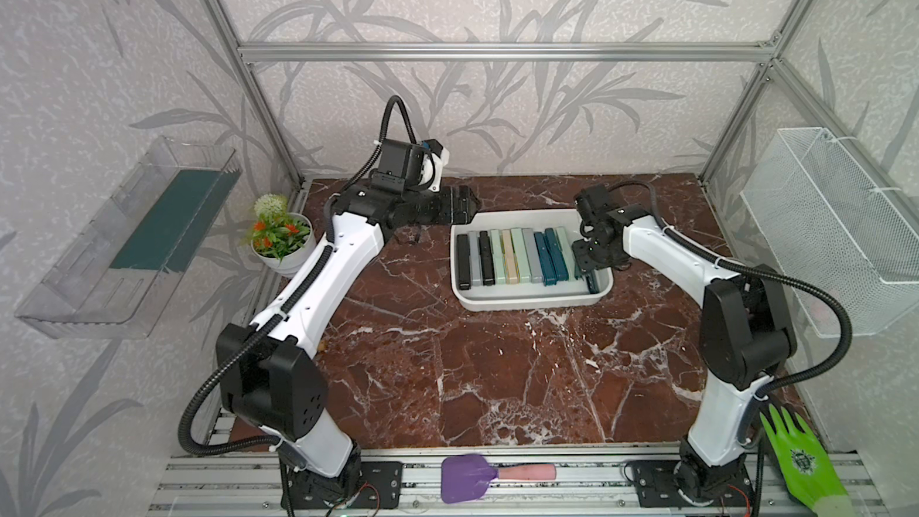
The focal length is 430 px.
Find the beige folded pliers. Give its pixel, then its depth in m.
(512, 274), 0.991 m
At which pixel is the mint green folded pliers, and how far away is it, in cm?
(499, 268), 99.9 cm
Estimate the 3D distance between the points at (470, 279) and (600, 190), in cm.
37.0
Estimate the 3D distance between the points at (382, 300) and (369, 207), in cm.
47.5
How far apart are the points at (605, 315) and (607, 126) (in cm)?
49.9
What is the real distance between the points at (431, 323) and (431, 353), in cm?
6.7
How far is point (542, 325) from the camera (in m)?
0.95
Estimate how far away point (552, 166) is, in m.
1.25
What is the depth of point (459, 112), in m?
1.11
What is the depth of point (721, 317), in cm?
50.0
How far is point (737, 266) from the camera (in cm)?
54.0
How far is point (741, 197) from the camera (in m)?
0.93
